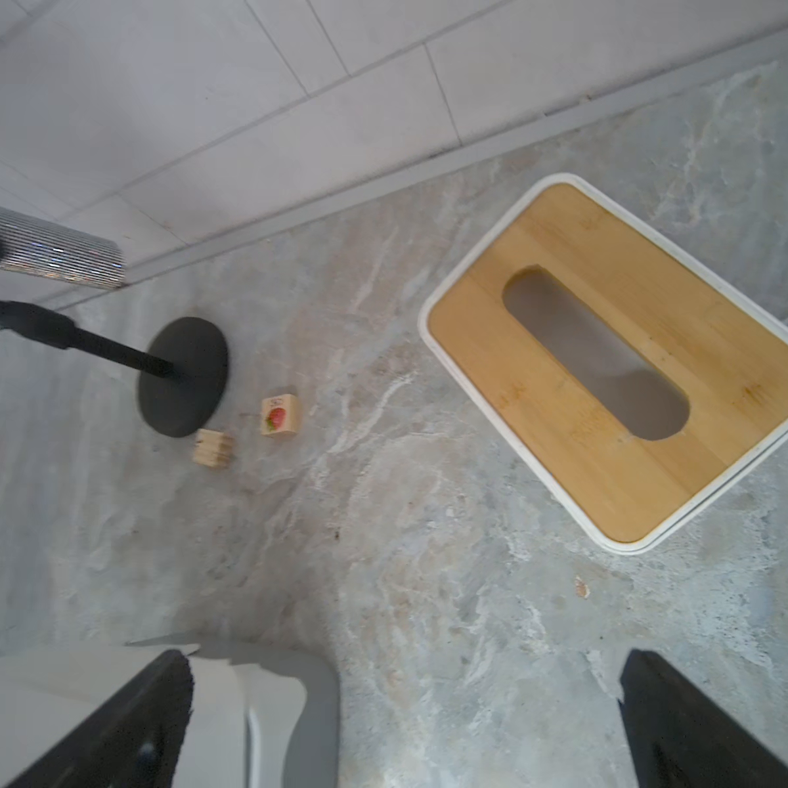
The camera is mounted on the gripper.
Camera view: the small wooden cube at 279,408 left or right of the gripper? Left.
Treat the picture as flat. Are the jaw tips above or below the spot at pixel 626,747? Above.
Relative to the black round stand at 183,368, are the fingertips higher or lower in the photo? Lower.
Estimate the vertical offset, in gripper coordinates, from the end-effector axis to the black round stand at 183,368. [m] Down 0.068 metres.
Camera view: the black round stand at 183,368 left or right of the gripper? Left.
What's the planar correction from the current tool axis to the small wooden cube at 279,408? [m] Left 0.113 metres, down 0.076 metres.
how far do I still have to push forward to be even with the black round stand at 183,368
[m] 0.354 metres.
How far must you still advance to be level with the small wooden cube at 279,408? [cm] 28.0 centimetres.
